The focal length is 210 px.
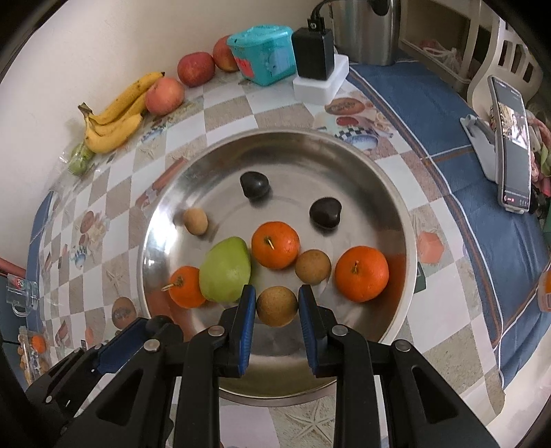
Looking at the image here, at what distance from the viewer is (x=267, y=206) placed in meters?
0.20

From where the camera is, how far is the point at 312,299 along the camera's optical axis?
10.7cm

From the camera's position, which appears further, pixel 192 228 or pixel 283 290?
pixel 192 228

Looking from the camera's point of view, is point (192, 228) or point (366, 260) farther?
point (192, 228)

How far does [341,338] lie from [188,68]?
16.98 inches

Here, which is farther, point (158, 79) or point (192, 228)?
point (158, 79)

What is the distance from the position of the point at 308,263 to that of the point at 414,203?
0.12 meters

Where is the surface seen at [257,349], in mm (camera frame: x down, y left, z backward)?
(93, 15, -157)

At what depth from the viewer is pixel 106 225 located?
0.806ft

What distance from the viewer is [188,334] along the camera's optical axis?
16.2 centimetres

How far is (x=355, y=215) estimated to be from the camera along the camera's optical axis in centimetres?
17.2

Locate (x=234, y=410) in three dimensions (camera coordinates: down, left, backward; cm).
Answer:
(15.7, 3.6, -14.1)

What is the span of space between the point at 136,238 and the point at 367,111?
0.33 m

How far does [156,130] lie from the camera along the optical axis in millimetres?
282

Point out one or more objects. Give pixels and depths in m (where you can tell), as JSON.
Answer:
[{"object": "loose brown fruit", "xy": [312, 266], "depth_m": 0.149}, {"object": "small orange", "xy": [186, 286], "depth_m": 0.156}, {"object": "brown round fruit", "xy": [276, 306], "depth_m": 0.117}, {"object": "stand", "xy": [485, 154]}]

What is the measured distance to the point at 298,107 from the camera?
0.765ft

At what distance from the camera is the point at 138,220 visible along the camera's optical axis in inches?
9.03

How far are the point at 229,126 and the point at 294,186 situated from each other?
129mm
